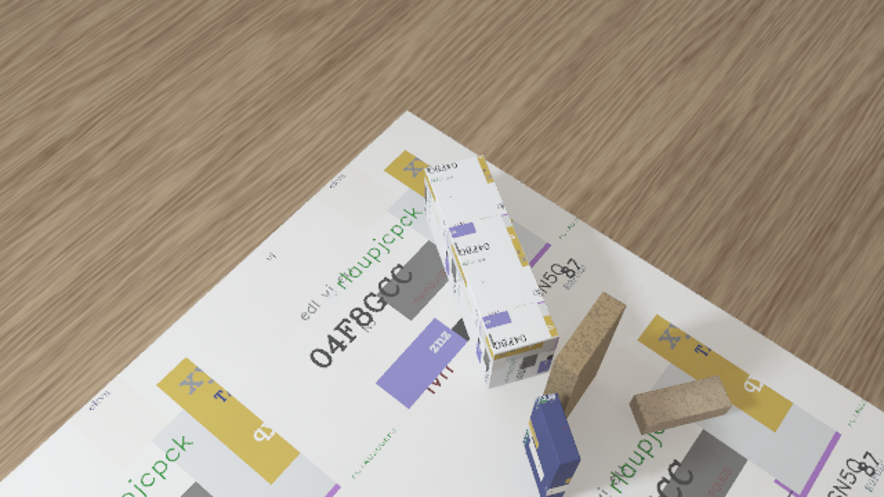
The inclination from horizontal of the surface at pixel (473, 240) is 0 deg.
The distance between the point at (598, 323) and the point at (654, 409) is 13.0 cm.
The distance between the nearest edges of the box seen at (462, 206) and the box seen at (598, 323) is 1.5 cm.
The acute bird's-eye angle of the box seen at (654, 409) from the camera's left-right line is 14 deg.
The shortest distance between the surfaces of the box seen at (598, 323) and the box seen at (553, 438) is 0.6 cm.
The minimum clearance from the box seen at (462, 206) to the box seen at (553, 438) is 5.4 cm.
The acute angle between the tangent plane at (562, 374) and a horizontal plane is 89 deg.
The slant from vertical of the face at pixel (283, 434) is 90 deg.
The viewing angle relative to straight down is 32 deg.
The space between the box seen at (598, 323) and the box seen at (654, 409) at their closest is 3.7 cm.
